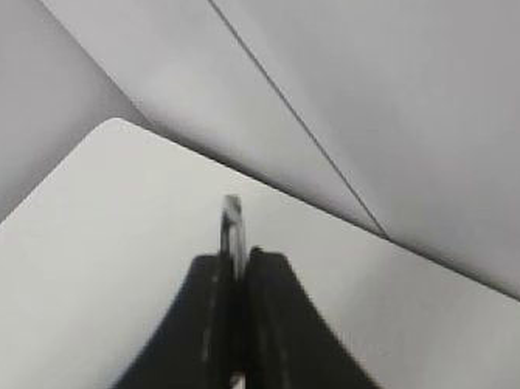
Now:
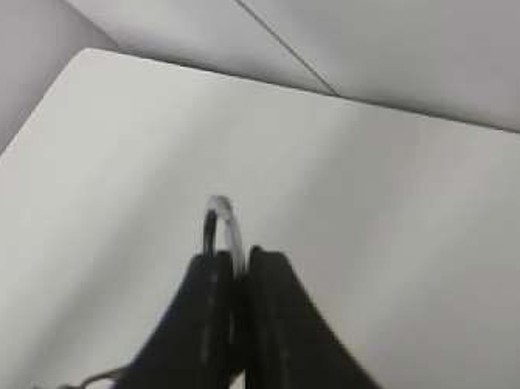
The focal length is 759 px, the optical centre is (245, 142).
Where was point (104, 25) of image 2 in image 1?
[138, 101]
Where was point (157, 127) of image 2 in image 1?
[199, 223]
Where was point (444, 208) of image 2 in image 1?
[487, 369]
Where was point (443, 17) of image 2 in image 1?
[516, 224]
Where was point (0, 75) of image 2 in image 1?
[28, 129]
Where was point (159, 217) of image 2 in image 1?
hidden
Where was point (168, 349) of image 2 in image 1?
on the gripper
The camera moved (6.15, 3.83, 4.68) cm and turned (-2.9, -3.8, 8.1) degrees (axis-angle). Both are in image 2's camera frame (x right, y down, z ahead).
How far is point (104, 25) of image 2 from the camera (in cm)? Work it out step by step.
Same point in image 1: (138, 101)
Lens distortion: small
With the camera's turn undone = (138, 101) rotated by (2.9, 3.8, -8.1) degrees = (181, 75)
Parallax in x = 181 - 104 = 77 px
Pixels from centre = 181 - 245 = -64 px
Depth = (focal length × move right - pixels from centre × move ahead) / parallax = (759 × 6.15 - (-64) × 4.68) / 77 = (4667.85 - (-299.52)) / 77 = 4967.37 / 77 = 64.5 cm
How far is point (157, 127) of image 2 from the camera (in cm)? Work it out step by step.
Same point in image 1: (199, 223)
Lens distortion: small
With the camera's turn undone = (199, 223) rotated by (2.9, 3.8, -8.1) degrees = (258, 186)
Parallax in x = 258 - 157 = 101 px
Pixels from centre = 258 - 245 = 13 px
Depth = (focal length × move right - pixels from centre × move ahead) / parallax = (759 × 6.15 - 13 × 4.68) / 101 = (4667.85 - 60.84) / 101 = 4607.01 / 101 = 45.6 cm
